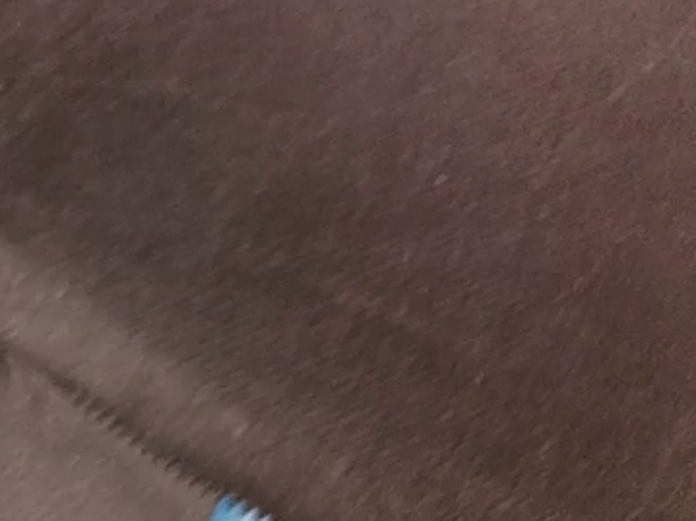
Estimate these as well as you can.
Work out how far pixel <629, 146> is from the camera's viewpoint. 3 inches
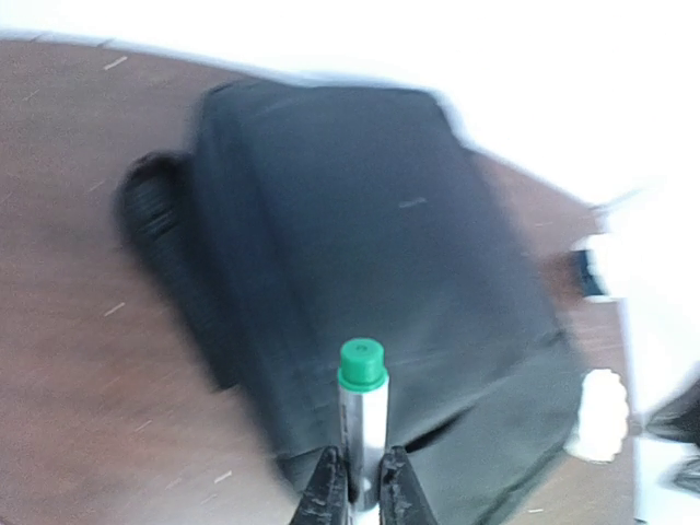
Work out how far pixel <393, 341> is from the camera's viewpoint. 9 inches
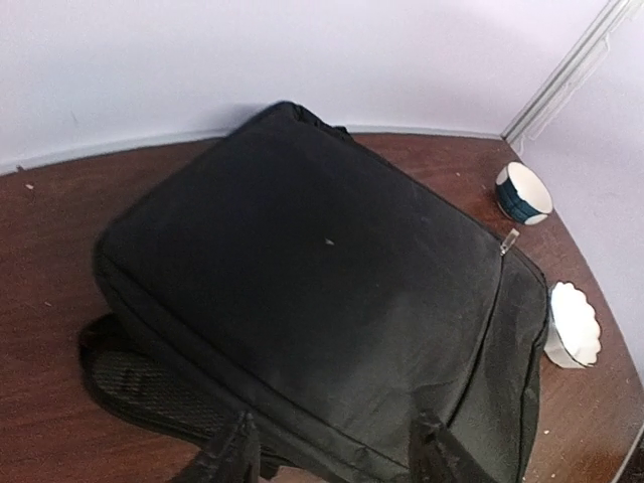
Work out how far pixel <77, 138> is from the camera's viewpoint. 13 inches
